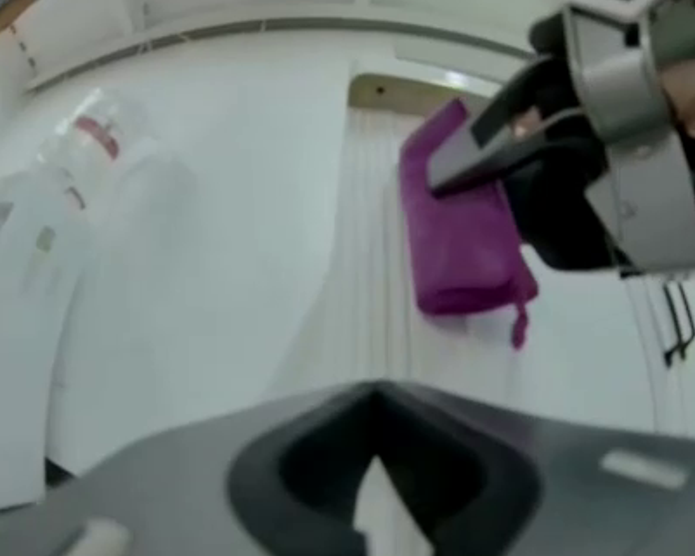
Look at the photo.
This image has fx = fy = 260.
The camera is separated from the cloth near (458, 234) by 13.7 centimetres.
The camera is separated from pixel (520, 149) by 9.6 centimetres.
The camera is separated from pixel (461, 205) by 13.9 centimetres.
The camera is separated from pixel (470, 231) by 13.2 centimetres.
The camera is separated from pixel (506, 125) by 9.4 centimetres.
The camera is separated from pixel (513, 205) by 12.8 centimetres.
